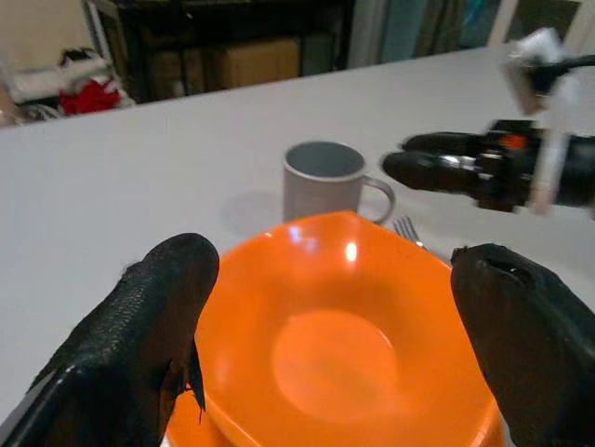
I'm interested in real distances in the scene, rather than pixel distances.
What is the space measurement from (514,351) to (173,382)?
0.067 meters

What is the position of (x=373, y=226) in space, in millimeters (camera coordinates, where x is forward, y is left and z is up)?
(297, -57, -2)

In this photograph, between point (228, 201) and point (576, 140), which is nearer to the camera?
point (576, 140)

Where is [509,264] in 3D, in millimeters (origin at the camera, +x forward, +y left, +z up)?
(82, -45, -9)

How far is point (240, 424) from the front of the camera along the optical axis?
183 millimetres

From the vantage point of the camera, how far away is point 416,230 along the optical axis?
394 mm

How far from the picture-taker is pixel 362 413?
0.775 feet

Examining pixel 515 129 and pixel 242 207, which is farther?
pixel 242 207

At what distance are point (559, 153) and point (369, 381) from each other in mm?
189

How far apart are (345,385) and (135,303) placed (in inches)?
8.48

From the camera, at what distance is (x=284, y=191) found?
14.15 inches

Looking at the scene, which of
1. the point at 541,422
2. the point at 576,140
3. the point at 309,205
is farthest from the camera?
the point at 309,205

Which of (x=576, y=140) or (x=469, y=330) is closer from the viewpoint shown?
(x=469, y=330)

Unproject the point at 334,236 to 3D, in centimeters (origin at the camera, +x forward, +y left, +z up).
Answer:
(30.4, -2.7, -0.9)

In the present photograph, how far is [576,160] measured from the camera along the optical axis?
232 millimetres

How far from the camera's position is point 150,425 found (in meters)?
0.065

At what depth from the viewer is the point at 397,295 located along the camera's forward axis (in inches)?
11.08

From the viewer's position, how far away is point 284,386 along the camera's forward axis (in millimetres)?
247

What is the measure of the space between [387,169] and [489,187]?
0.076 m

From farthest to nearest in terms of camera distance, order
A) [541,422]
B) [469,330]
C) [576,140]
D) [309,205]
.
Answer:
[309,205] → [576,140] → [469,330] → [541,422]

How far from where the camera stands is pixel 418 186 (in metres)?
0.289

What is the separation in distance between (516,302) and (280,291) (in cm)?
22.6

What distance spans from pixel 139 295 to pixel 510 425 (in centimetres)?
7.8
